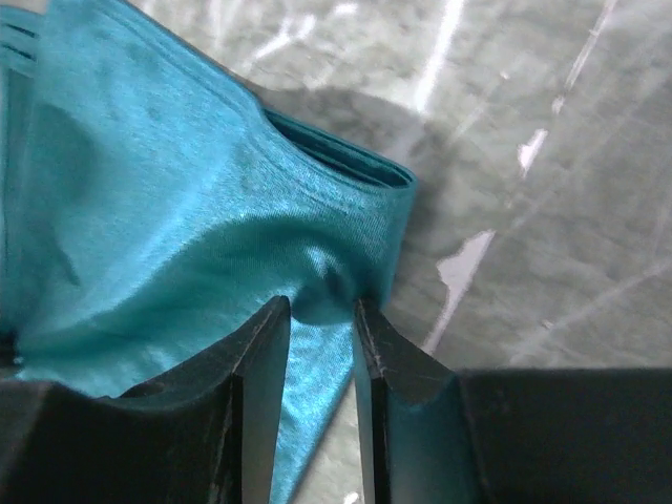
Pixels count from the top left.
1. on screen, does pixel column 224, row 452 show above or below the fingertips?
below
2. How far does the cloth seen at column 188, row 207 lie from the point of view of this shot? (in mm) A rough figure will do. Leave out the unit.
184
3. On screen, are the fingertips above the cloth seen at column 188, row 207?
no
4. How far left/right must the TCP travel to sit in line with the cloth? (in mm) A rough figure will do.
56 to the left
